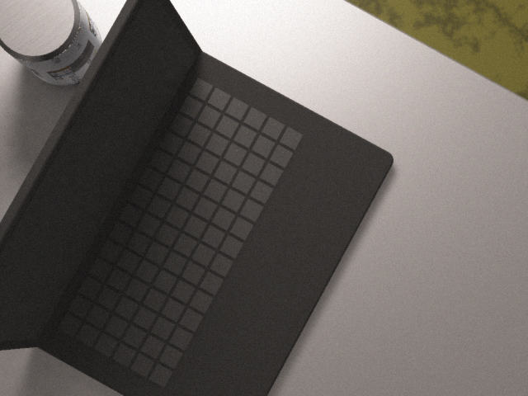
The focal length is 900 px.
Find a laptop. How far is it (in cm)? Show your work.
Position in the image: (179, 219)
Endpoints: (94, 379), (259, 82)
Size in pixels = √((259 - 94)² + (379 - 82)²) = 340 px
True size ≈ 31.0 cm
Depth = focal length · true size / size in pixels = 900 · 31.0 / 340 = 82.1 cm
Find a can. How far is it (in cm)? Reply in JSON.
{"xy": [49, 38], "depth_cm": 73.4}
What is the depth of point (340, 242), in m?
0.821
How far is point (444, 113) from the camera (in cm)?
84.1
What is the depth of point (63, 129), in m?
0.639
